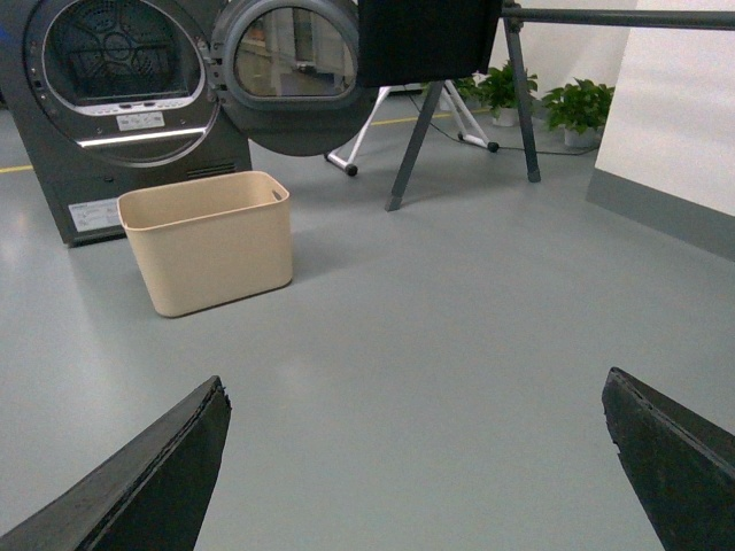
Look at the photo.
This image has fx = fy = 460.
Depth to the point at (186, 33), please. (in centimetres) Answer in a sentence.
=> The camera sees the point at (186, 33) at a depth of 115.3 cm.
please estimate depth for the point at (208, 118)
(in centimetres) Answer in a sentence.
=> The scene depth at the point at (208, 118) is 129.3 cm.
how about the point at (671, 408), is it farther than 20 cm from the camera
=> no
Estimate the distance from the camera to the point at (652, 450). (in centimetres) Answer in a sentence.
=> In camera coordinates, the point at (652, 450) has a depth of 8.4 cm.
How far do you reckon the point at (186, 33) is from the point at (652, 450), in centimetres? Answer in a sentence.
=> The straight-line distance between the point at (186, 33) and the point at (652, 450) is 135.8 cm.
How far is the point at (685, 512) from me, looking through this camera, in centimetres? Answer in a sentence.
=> The point at (685, 512) is at a depth of 7.8 cm.
